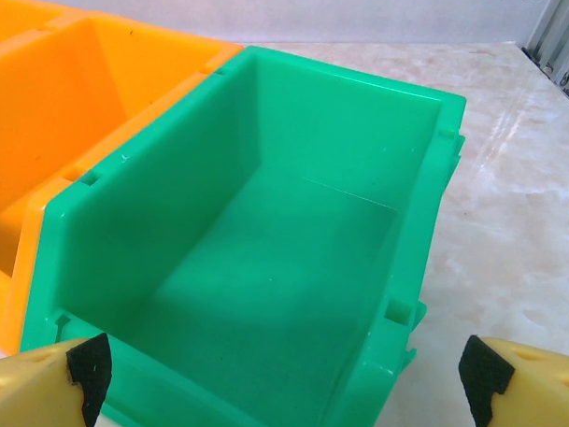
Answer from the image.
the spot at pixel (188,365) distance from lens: 16.5 centimeters
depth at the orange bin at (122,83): 25.8 centimeters
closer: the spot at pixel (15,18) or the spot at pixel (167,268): the spot at pixel (167,268)
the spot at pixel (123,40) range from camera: 23.4 centimeters
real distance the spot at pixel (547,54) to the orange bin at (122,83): 43.9 centimeters
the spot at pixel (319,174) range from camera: 23.9 centimeters
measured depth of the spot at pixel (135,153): 14.3 centimeters
